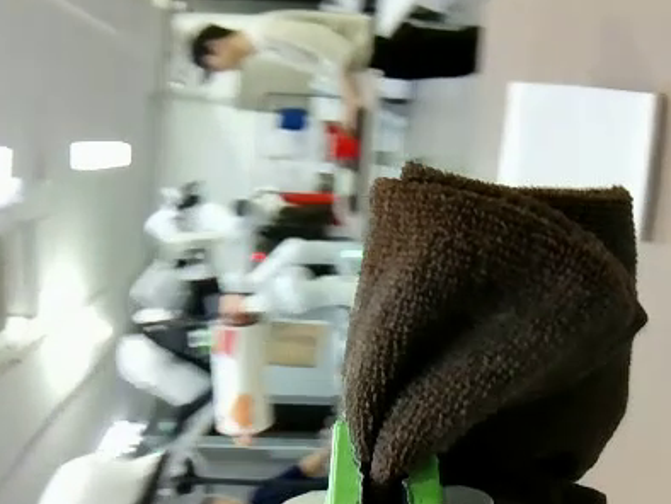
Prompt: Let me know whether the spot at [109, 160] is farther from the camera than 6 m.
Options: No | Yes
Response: No

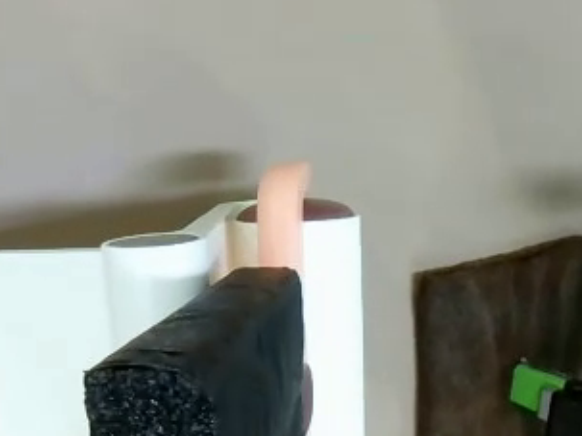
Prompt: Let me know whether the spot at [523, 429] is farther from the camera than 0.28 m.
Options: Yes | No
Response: Yes

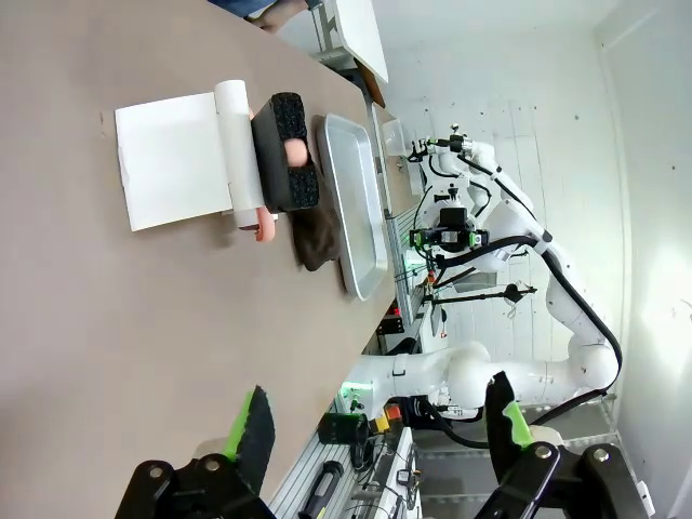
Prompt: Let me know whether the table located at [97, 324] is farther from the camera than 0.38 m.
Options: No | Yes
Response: No

